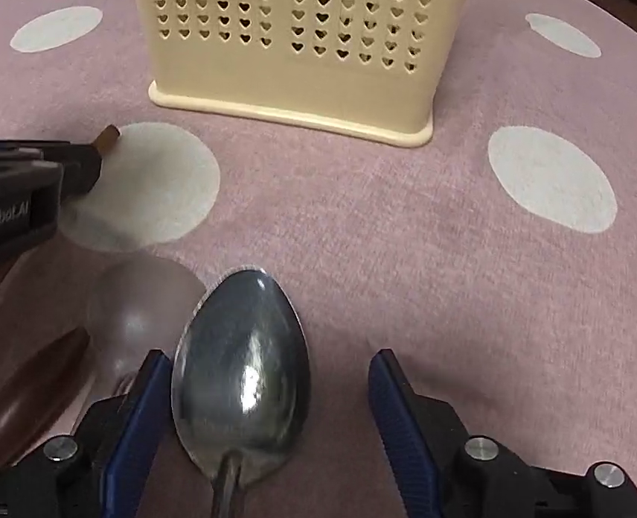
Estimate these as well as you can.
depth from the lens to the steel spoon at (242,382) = 10 cm.
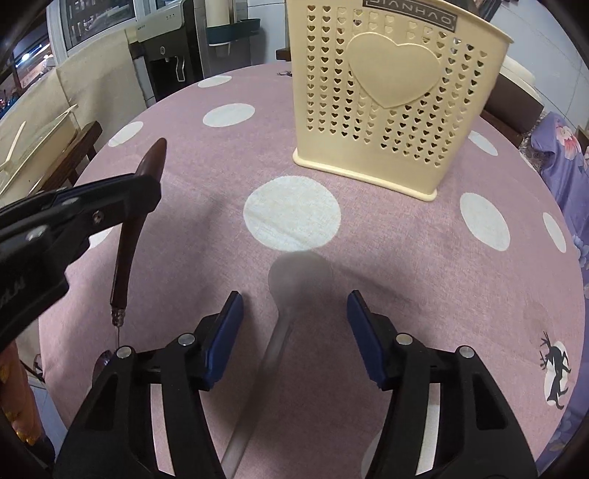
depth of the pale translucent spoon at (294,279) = 13 cm.
